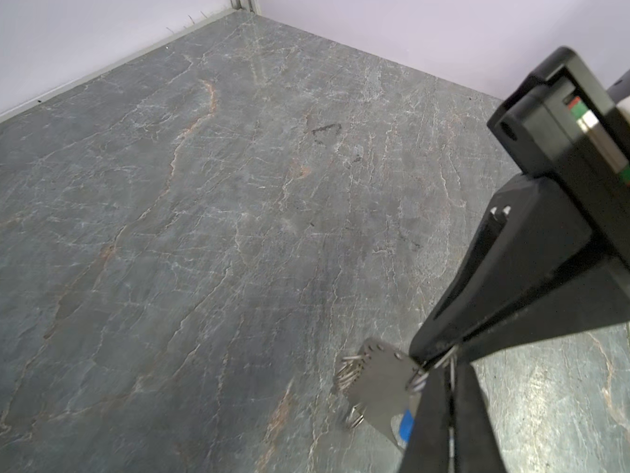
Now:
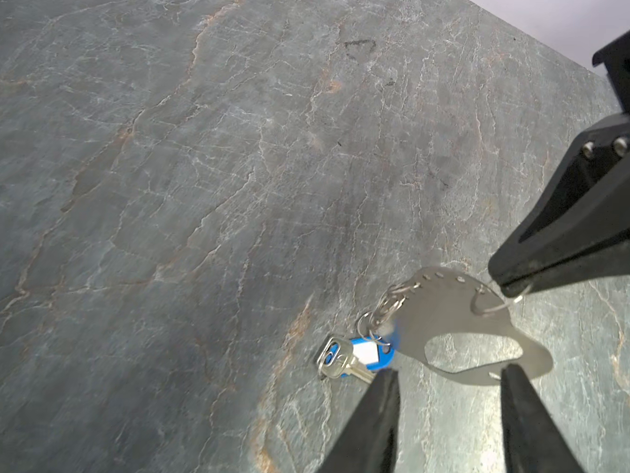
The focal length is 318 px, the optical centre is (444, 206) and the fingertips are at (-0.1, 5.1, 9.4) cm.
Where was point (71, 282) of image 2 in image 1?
[52, 409]
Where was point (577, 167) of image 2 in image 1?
[490, 231]
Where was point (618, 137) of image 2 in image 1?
[506, 206]
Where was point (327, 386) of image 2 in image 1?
out of view
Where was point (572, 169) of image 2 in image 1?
[486, 233]
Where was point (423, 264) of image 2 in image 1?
[399, 328]
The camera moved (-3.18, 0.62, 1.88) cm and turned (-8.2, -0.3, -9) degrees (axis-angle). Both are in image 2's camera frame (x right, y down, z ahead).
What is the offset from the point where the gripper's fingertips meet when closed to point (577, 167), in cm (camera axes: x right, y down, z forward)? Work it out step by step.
In image 1: (490, 231)
Lens distortion: small
Without the rotation = (490, 231) rotated by (8.2, 0.3, 9) degrees = (491, 193)
Parallax in x = 491 - 577 = -86 px
Pixels from centre = 491 - 444 = 47 px
Depth = (focal length * move right - pixels from centre * move ahead) / parallax = (318 * (-3.18) - 47 * 1.88) / (-86) = (-1011.24 - 88.36) / (-86) = -1099.6 / (-86) = 12.8 cm
Right of the camera = (x - centre x) * depth / focal length = (577 - 444) * 12.8 / 318 = 5.4 cm
Down from the camera = (y - centre y) * depth / focal length = (167 - 206) * 12.8 / 318 = -1.6 cm
Offset = (right, down, depth) - fingertips = (5.4, -1.6, 12.8) - (-0.1, 5.1, 9.4) = (5.5, -6.7, 3.4) cm
If I closed now, would that point be between the fingertips? no
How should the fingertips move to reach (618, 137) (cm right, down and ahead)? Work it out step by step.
In image 1: (506, 206)
Lens distortion: small
Without the rotation = (506, 206) rotated by (8.2, 0.3, 9) degrees = (511, 170)
Parallax in x = 511 - 618 = -107 px
Pixels from centre = 511 - 444 = 67 px
Depth = (focal length * move right - pixels from centre * move ahead) / parallax = (318 * (-3.18) - 67 * 1.88) / (-107) = (-1011.24 - 125.96) / (-107) = -1137.2 / (-107) = 10.6 cm
Right of the camera = (x - centre x) * depth / focal length = (618 - 444) * 10.6 / 318 = 5.8 cm
Down from the camera = (y - centre y) * depth / focal length = (137 - 206) * 10.6 / 318 = -2.3 cm
Offset = (right, down, depth) - fingertips = (5.8, -2.3, 10.6) - (-0.1, 5.1, 9.4) = (5.9, -7.4, 1.2) cm
If I closed now, would that point be between the fingertips? no
